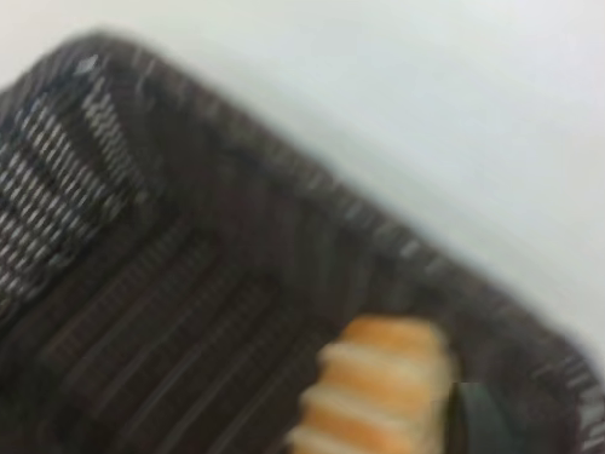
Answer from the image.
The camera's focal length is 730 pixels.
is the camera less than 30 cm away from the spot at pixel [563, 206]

Nope

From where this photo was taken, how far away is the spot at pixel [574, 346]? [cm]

26 cm

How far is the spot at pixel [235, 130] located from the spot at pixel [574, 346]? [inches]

6 in

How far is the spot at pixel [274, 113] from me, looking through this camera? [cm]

45 cm

